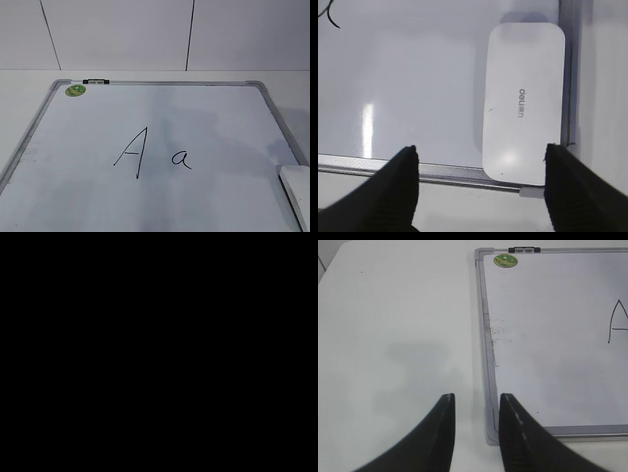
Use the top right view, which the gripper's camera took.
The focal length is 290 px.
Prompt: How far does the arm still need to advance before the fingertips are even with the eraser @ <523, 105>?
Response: It's 11.0cm.

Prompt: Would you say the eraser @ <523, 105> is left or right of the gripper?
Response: Right, I think.

